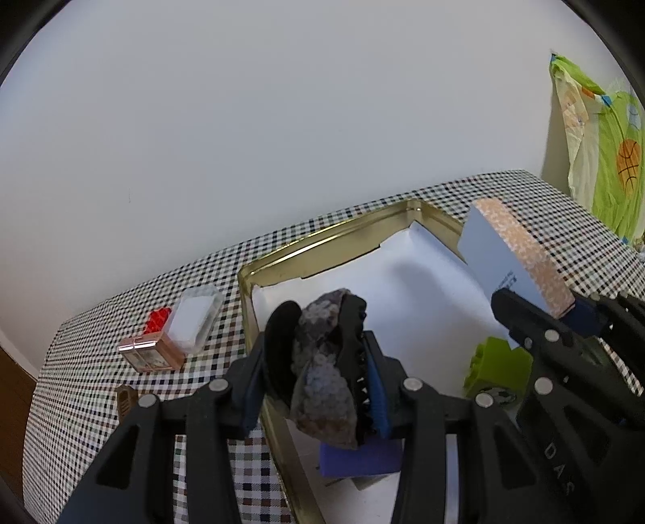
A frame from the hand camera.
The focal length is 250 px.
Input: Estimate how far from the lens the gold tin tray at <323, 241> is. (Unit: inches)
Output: 9.2 in
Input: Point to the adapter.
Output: Adapter not found
